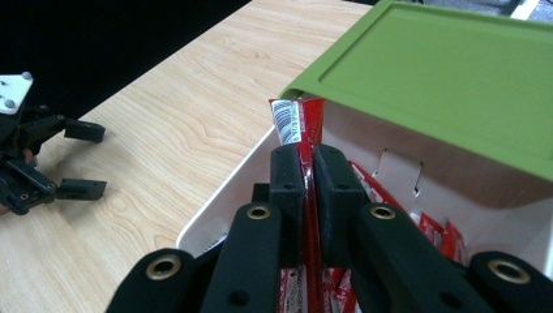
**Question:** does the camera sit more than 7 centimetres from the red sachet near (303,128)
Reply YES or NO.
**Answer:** YES.

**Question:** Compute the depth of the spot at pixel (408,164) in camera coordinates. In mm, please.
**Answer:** 187

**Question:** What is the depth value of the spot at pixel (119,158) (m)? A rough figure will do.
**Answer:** 0.34

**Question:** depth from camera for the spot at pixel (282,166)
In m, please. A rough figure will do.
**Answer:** 0.09

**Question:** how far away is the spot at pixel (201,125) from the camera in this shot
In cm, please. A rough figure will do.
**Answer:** 35

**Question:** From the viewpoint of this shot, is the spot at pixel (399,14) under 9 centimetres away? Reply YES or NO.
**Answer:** NO.

